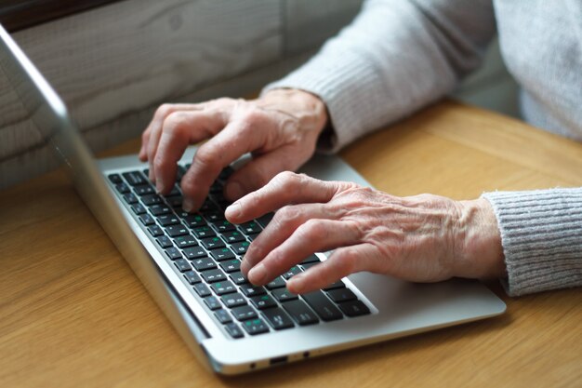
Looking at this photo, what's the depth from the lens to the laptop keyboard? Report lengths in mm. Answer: 894 millimeters
